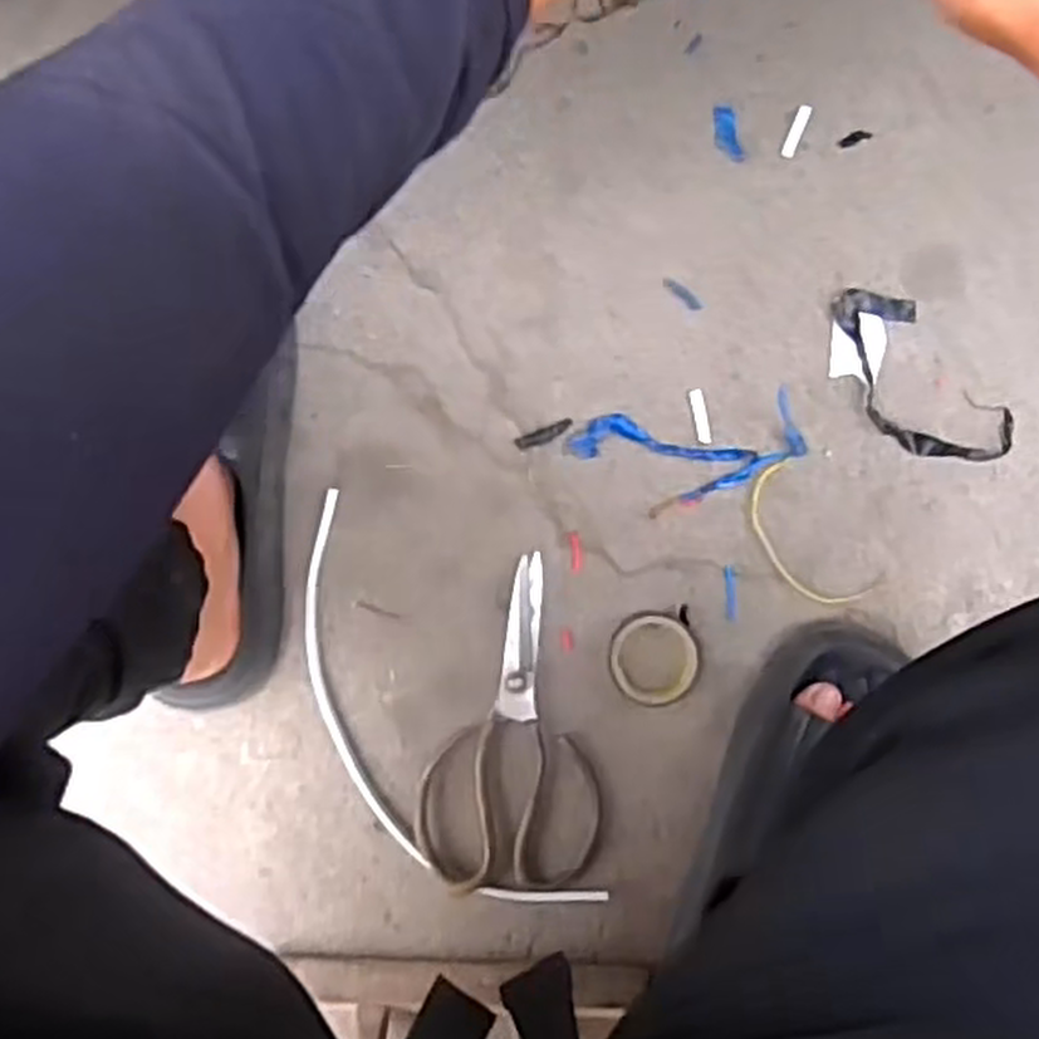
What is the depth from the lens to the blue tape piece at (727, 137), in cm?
68.1
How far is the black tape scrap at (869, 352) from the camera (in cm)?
65.9
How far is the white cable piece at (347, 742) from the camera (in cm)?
63.1
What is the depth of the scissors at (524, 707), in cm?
63.2
